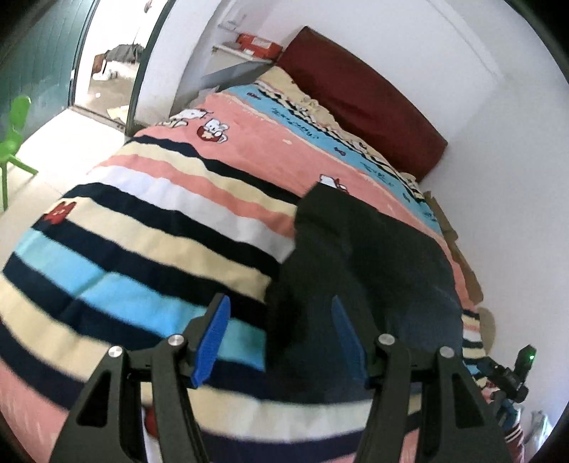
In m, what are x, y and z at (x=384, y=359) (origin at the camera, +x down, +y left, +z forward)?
(0.044, -0.038, 0.065)

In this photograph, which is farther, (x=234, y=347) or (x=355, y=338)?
(x=234, y=347)

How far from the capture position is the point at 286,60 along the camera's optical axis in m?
1.096

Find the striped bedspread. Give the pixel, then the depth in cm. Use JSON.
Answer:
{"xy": [149, 220], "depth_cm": 26.2}

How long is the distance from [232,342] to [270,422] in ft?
0.335

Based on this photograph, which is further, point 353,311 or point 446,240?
point 446,240

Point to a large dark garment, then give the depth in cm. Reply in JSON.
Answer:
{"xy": [366, 263], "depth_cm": 23.5}

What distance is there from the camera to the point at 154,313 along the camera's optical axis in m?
0.202

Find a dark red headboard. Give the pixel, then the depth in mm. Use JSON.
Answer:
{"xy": [359, 96], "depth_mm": 1210}

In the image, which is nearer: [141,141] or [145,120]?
[141,141]

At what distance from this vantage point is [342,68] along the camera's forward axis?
3.604 ft

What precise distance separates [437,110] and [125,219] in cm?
206.9

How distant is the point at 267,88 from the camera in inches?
41.32

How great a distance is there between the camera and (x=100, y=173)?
0.259 metres

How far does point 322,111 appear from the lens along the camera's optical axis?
4.040ft

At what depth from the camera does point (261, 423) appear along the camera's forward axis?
16.8cm

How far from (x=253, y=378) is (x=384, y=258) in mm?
207

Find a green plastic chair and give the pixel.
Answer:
[14,139]

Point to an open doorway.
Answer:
(110,53)

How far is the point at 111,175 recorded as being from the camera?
0.266m

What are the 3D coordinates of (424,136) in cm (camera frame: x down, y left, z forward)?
(-82.5, -113.2, 132.4)

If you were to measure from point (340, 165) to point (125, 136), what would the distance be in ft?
4.142
